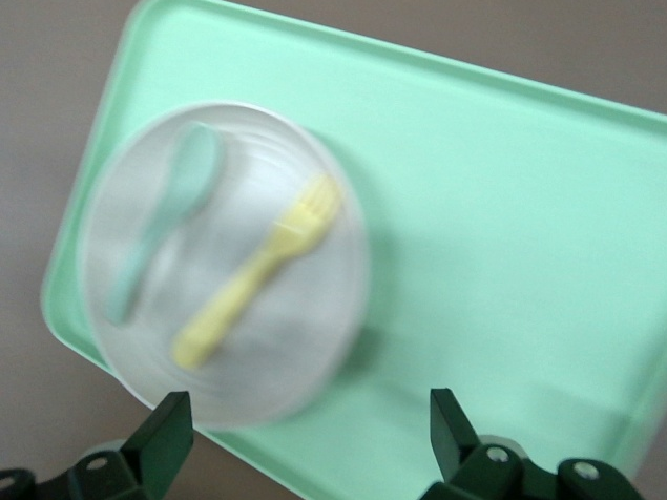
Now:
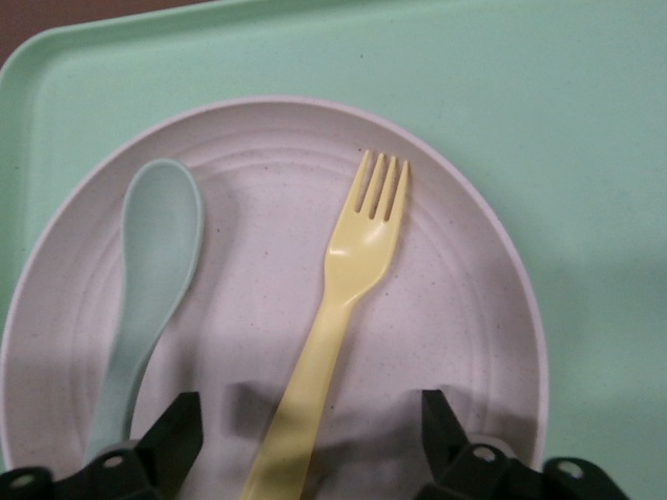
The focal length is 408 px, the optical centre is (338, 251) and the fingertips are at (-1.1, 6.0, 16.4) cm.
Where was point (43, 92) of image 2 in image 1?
[165, 30]
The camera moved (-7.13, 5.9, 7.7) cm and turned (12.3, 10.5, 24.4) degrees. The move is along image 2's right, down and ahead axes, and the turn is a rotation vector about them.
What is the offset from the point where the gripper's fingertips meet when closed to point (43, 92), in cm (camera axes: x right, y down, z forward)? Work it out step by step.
Same point in image 1: (165, 30)
Lens distortion: small
With the camera's turn undone = (165, 30) rotated by (-12.3, -10.5, -24.4) degrees = (22, 220)
Disparity in y = 220 - 92 = 128 px
Pixels from centre = 220 - 251 = -31 px
Depth = (focal length · move down - pixels from centre · move ahead) / disparity = (408 · 5.9 - (-31) · 7.7) / 128 = (2407.2 - (-238.7)) / 128 = 2645.9 / 128 = 20.7 cm
Right of the camera ≈ -15.2 cm
Down from the camera ≈ -8.2 cm
From the fingertips = (right, down, depth) - fingertips = (-15.2, -8.2, 20.7) - (-1.1, 6.0, 16.4) = (-14.1, -14.2, 4.3) cm
Is that point where the fingertips would close? no
